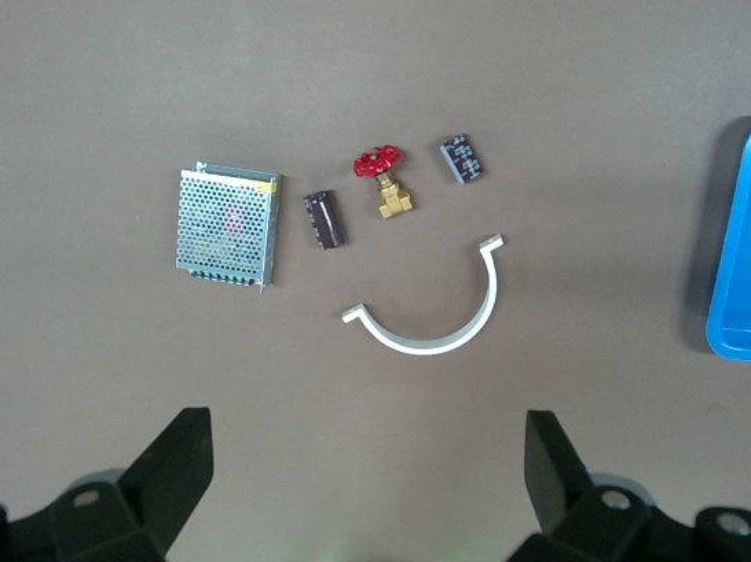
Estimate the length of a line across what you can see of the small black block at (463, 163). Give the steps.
Real size ≈ 5.0 cm
Edge pixels: (451, 137), (472, 180)
Apparent size = √((472 - 451)² + (180 - 137)²) = 48 px
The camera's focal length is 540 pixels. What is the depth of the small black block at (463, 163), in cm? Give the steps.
Depth = focal length · real size / apparent size = 540 · 5.0 / 48 = 56.2 cm
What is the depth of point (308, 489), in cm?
67.8
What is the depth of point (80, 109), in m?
0.59
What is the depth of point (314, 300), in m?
0.62
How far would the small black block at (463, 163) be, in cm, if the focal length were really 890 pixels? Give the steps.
Depth = focal length · real size / apparent size = 890 · 5.0 / 48 = 92.7 cm
